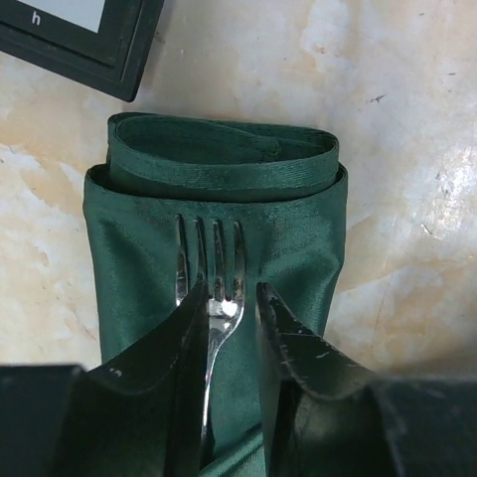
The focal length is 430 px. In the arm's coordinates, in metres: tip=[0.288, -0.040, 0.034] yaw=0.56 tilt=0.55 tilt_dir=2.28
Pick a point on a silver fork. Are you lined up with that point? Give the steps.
Silver fork: pixel (227, 303)
Going straight down, the gripper lands at: (232, 293)
Offset right in the picture ~ -0.002 m
Offset up in the picture ~ -0.006 m
Picture right, in the arm's axes = (cos(yaw), sin(yaw)) = (cos(0.56), sin(0.56)) = (0.847, 0.531)
Picture up, in the arm's axes = (-sin(yaw), cos(yaw)) = (-0.531, 0.847)
Move = offset right * picture right + offset up * picture up = -0.002 * (0.847, 0.531) + (-0.006) * (-0.531, 0.847) = (0.001, -0.006) m
Target = tip + move = (0.288, -0.040) + (0.001, -0.006) = (0.289, -0.046) m
Distance to move = sqrt(0.001**2 + (-0.006)**2) = 0.006 m
Lined up (within 0.02 m)? 0.006 < 0.02, so yes
